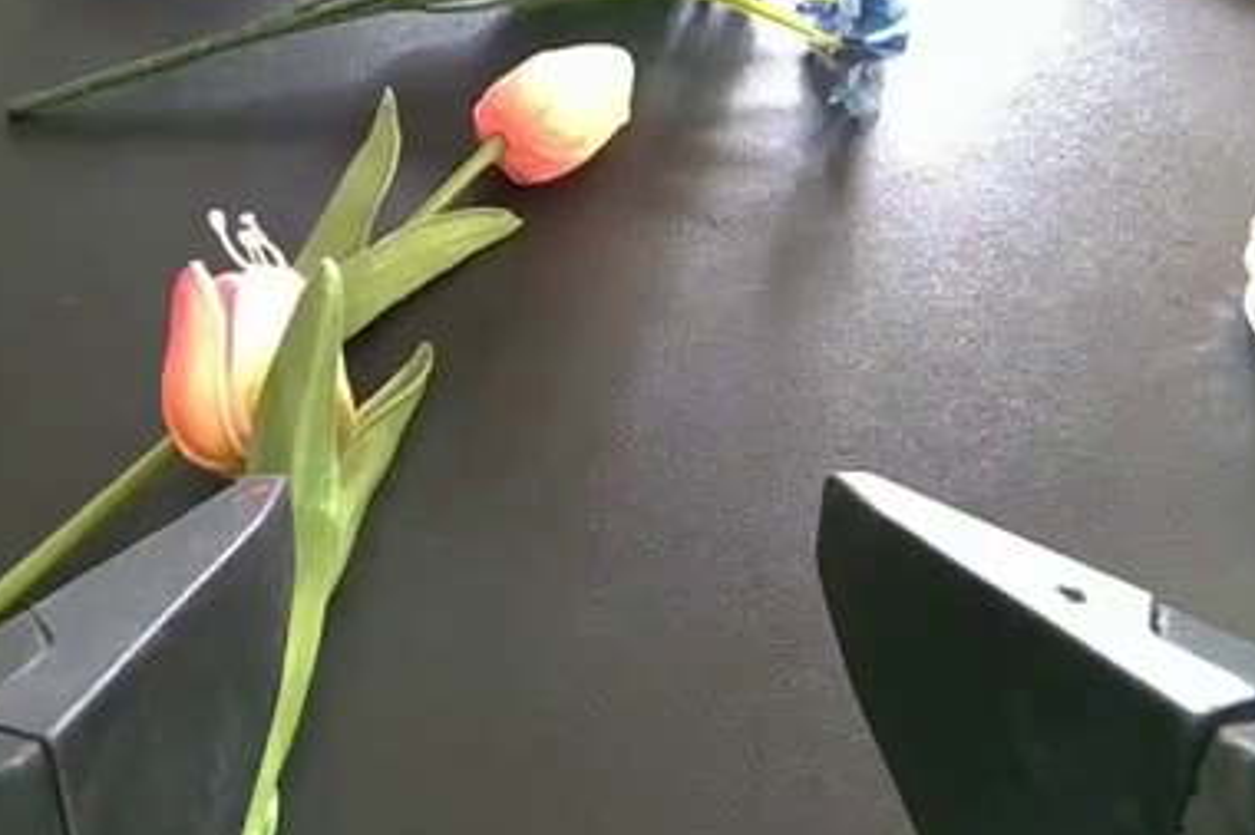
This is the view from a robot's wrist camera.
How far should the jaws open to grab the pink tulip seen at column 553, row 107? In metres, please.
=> My estimate is 0.031 metres.
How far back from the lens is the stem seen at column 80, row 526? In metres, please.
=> Close to 0.219 metres.
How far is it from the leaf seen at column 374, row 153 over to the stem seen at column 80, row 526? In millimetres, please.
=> About 120 millimetres apart.
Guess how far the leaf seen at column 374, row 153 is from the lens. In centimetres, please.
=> Close to 28.3 centimetres.
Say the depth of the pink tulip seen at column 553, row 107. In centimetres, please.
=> Roughly 29.8 centimetres from the viewpoint.
